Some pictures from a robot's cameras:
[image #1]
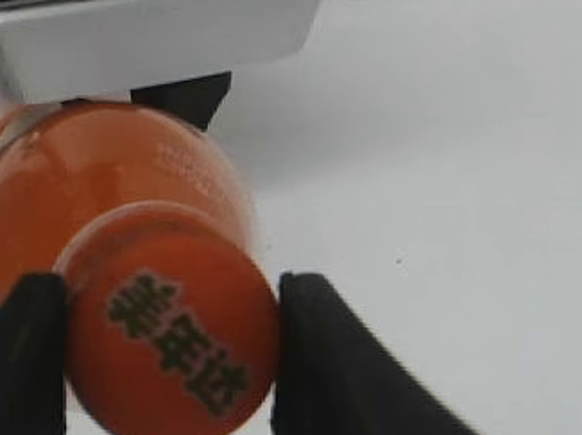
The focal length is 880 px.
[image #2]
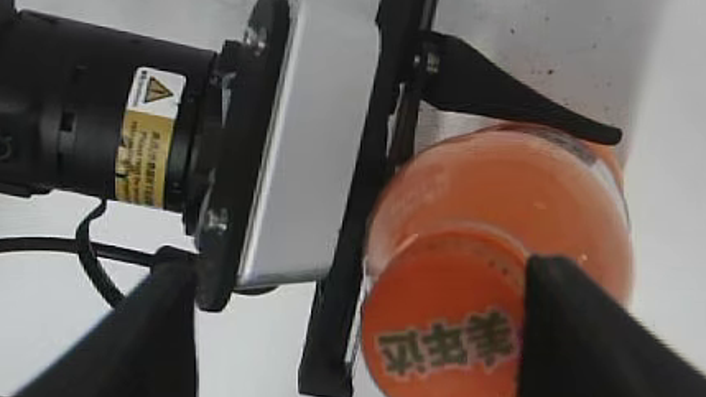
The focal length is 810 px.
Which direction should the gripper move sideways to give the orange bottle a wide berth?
Left.
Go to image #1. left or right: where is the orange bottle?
Left.
